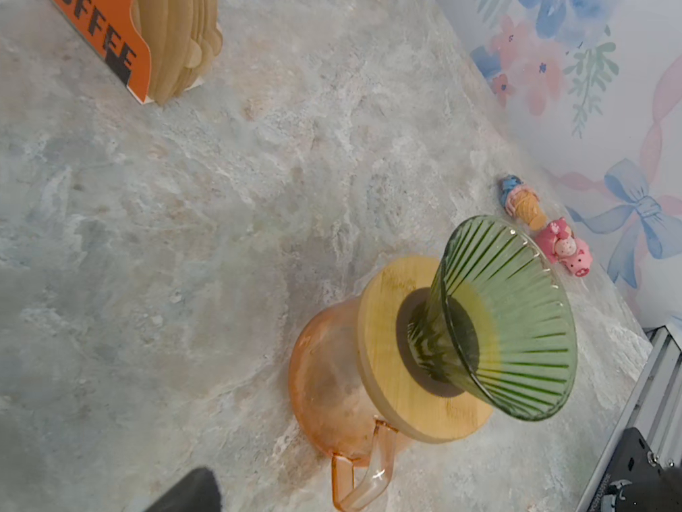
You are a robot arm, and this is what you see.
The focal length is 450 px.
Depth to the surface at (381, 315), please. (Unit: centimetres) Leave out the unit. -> 24.7
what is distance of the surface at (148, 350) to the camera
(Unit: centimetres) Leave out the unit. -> 29.3
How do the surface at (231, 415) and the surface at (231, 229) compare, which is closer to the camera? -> surface at (231, 415)
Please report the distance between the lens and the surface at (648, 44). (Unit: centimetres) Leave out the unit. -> 48.9
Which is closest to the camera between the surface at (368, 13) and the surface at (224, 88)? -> surface at (224, 88)
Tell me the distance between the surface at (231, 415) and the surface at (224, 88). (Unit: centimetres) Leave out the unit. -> 24.0
